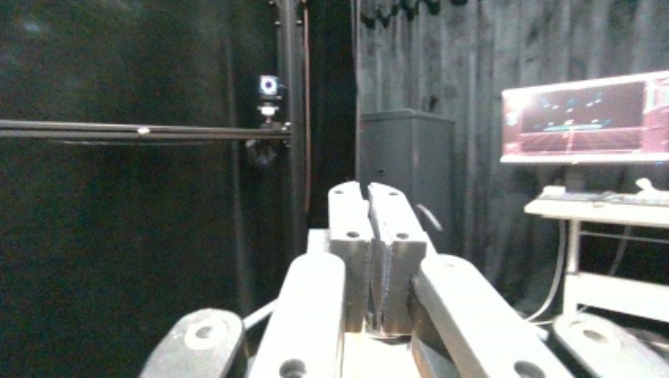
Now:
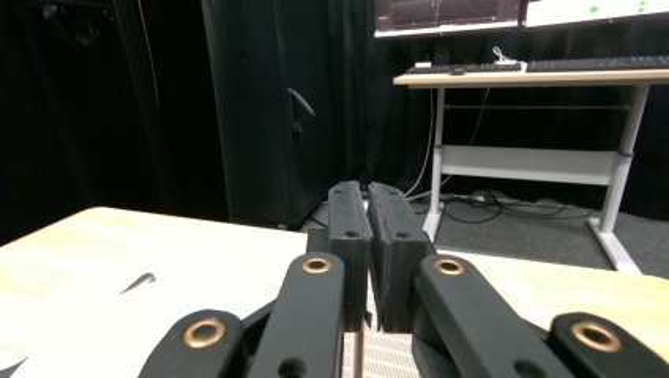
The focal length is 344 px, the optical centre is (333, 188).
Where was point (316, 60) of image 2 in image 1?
[441, 177]
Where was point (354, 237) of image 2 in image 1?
on the gripper
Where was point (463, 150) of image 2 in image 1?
[601, 280]
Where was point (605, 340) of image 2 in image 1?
on the gripper
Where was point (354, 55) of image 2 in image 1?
[477, 173]
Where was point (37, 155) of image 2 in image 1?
[219, 245]
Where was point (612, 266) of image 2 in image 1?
out of view
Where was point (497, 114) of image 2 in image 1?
[647, 245]
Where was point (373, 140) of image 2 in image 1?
[493, 255]
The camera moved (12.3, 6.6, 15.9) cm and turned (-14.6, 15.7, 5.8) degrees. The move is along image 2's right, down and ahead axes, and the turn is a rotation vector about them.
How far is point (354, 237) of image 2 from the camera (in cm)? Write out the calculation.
In image 1: it moves with the camera, so can't triangulate
Depth: about 7.9 cm
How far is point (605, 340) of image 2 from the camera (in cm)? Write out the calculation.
In image 1: it moves with the camera, so can't triangulate
Depth: about 5.1 cm
